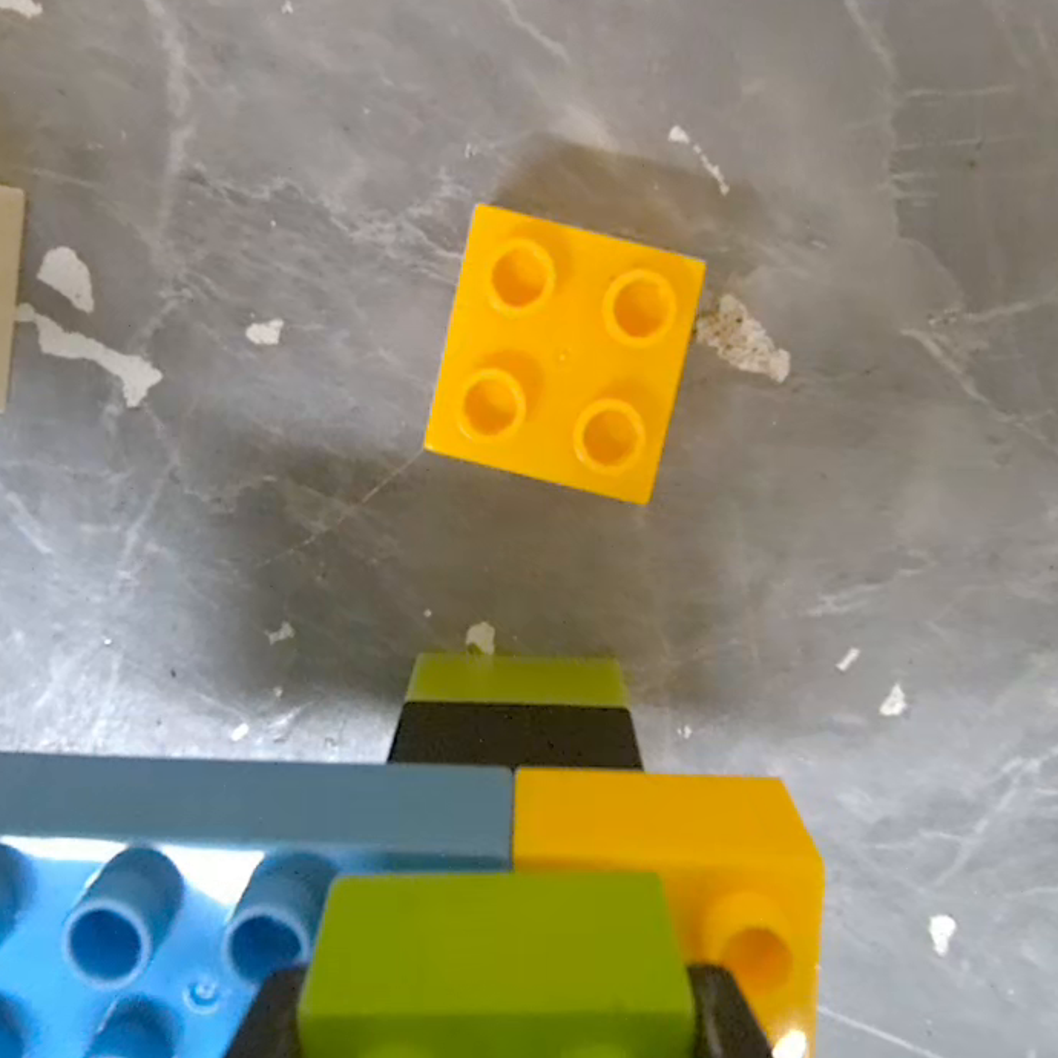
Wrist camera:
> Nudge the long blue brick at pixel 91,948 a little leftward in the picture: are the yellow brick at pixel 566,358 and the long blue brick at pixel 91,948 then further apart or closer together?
Further apart.
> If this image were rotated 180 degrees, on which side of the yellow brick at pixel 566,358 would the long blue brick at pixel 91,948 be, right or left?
Right.
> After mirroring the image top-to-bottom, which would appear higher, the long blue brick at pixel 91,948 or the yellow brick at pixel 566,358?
The long blue brick.
